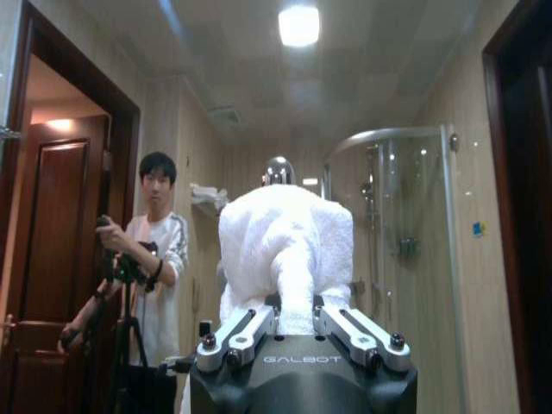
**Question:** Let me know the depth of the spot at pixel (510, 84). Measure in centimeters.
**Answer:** It's 143.6 centimeters away.

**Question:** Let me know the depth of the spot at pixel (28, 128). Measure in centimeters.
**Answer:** It's 205.1 centimeters away.

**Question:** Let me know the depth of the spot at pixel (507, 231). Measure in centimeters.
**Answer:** It's 135.3 centimeters away.

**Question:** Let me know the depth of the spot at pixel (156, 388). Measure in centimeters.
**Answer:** It's 143.3 centimeters away.

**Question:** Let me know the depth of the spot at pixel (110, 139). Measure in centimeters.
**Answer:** It's 198.1 centimeters away.

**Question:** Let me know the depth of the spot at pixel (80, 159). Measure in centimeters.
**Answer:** It's 196.0 centimeters away.

